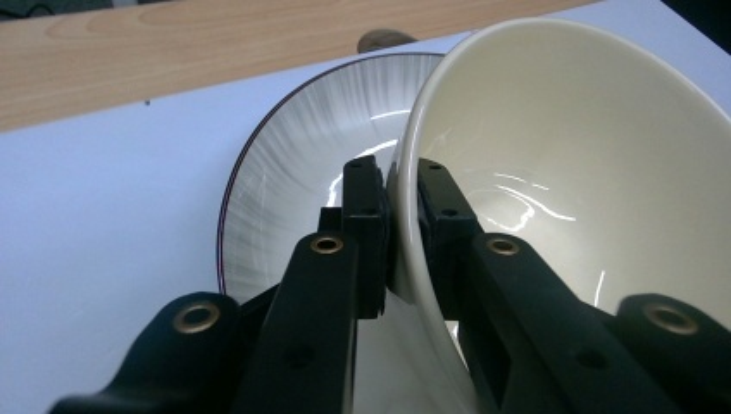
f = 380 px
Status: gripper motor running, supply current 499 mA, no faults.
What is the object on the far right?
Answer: A cream bowl
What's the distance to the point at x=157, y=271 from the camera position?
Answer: 139 mm
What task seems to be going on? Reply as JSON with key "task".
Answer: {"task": "moving a bowl onto or off a plate"}
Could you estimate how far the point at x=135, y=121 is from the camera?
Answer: 168 mm
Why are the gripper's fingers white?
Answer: They're black, not white.
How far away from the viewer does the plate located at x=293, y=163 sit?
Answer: 150 mm
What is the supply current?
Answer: The supply current is 499 mA.
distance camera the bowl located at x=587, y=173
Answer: 131 mm
